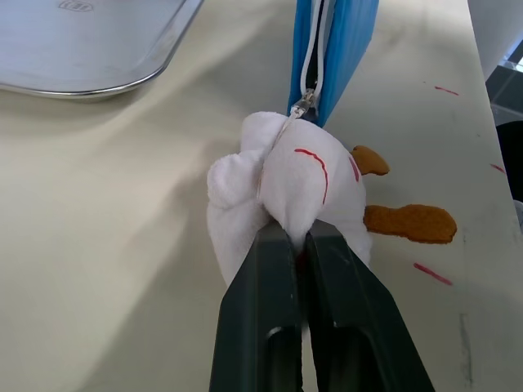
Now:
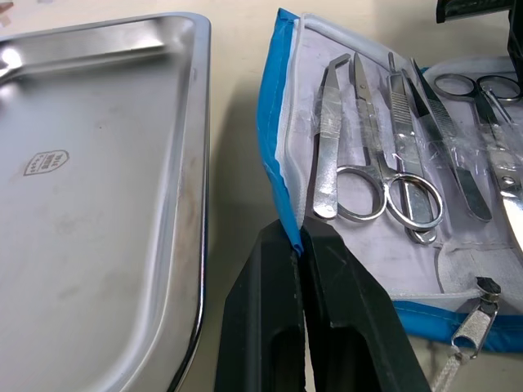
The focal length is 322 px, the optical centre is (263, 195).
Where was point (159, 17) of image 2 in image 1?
out of view
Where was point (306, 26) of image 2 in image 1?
out of view
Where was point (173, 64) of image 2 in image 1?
out of view
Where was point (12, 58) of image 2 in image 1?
out of view
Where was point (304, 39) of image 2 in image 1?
out of view
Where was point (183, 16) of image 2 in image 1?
out of view
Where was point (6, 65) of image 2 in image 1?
out of view
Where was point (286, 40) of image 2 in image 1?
out of view
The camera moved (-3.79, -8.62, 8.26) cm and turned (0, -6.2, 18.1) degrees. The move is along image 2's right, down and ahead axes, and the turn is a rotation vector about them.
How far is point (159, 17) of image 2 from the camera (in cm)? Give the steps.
Match in image 1: out of view, so can't triangulate
Estimated depth ≈ 26.4 cm
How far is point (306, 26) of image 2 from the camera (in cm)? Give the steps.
Match in image 1: out of view, so can't triangulate
Estimated depth ≈ 16.9 cm
